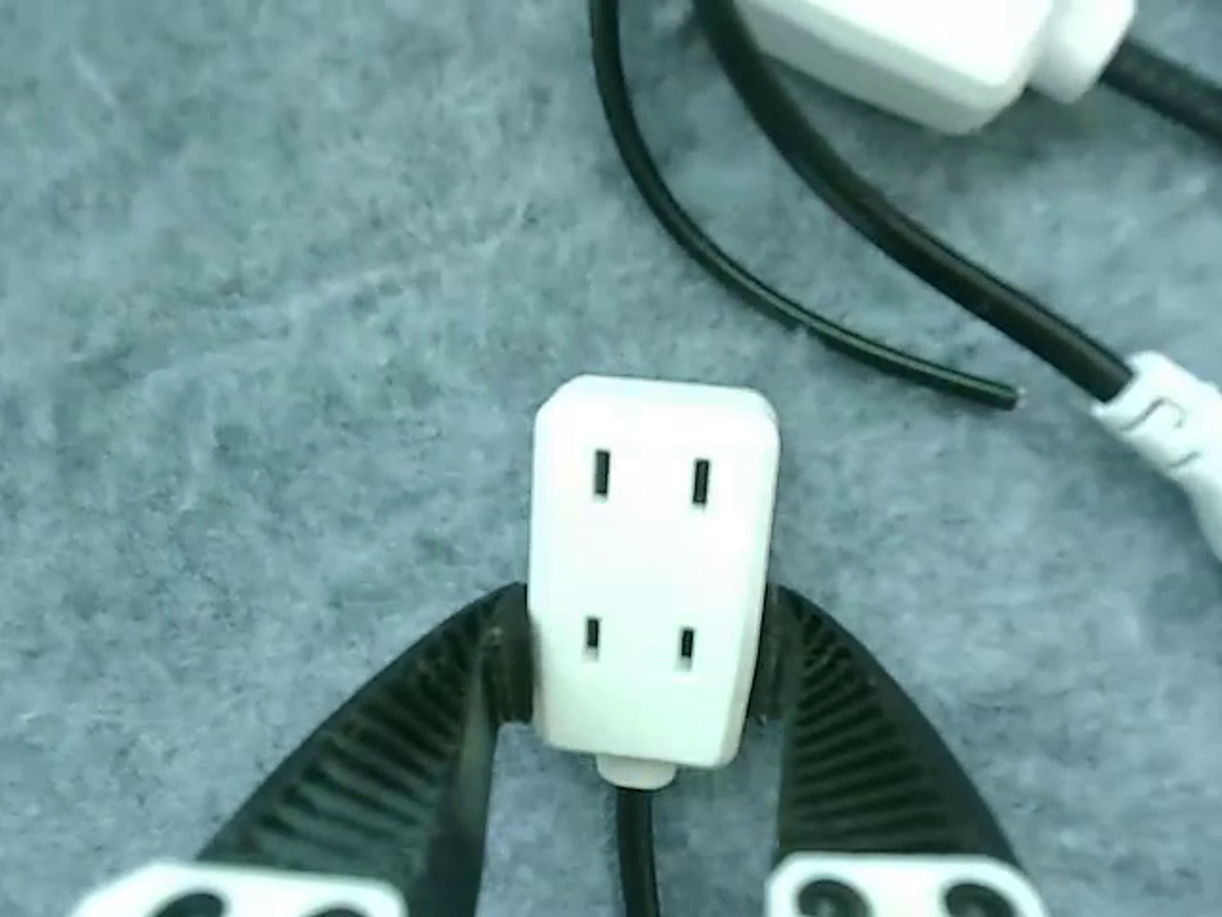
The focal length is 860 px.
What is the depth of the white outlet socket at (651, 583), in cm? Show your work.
True size: about 3.0 cm
Edges: (529, 574), (764, 593)
Size in the image = sqrt((764 - 529)^2 + (593 - 574)^2) = 236 px
Distance from the camera = focal length * true size / size in the image = 860 * 3.0 / 236 = 10.9 cm
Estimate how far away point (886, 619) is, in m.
0.119
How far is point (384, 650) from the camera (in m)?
0.132
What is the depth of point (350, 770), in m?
0.088
